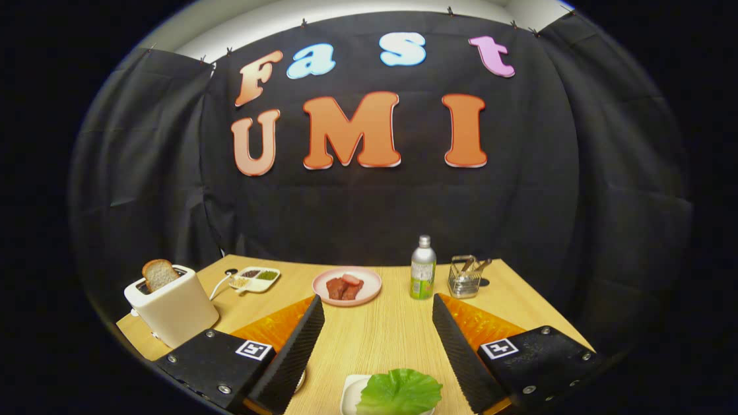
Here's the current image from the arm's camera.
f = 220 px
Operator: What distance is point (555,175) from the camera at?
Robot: Roughly 61.3 cm.
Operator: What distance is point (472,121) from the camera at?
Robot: Roughly 65.6 cm.
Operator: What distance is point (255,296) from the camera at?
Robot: Roughly 52.7 cm.
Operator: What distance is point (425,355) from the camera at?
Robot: Roughly 29.6 cm.
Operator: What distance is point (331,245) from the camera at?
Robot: Roughly 86.5 cm.
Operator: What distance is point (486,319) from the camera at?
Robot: Roughly 9.7 cm.
